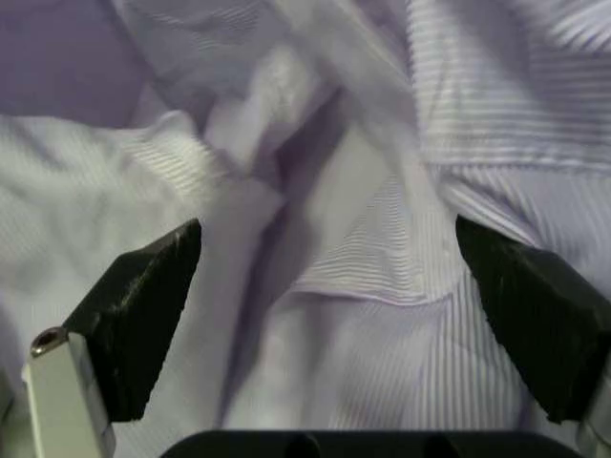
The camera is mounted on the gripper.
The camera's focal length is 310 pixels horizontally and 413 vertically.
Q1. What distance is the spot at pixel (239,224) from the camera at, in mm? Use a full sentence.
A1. The estimated depth of the spot at pixel (239,224) from the camera is 167mm.

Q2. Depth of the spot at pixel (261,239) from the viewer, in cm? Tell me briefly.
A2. The spot at pixel (261,239) is at a depth of 18.5cm.

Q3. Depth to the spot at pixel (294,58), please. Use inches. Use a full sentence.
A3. Seen from the camera, the spot at pixel (294,58) lies at a depth of 6.9in.

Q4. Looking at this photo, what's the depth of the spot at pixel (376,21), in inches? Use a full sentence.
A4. The distance from the camera to the spot at pixel (376,21) is 6.3in.

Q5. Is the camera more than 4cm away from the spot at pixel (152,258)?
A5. Yes

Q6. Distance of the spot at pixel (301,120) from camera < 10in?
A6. Yes

